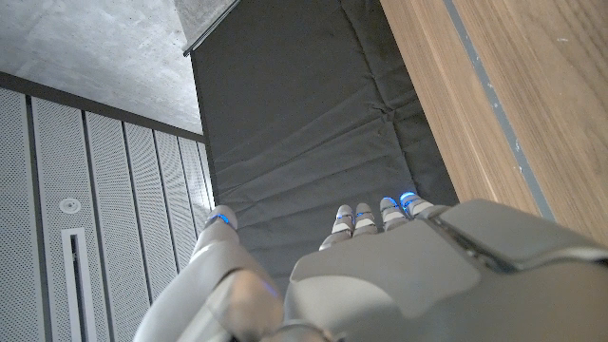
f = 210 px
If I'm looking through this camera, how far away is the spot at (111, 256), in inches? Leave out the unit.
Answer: 43.2
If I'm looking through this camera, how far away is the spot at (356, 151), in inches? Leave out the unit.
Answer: 26.4
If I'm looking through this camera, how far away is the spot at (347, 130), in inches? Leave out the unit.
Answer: 26.9
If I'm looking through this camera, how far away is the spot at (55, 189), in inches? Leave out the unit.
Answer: 38.9
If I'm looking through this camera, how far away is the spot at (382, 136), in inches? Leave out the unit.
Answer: 25.0
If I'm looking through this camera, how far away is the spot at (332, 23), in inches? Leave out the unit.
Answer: 28.3
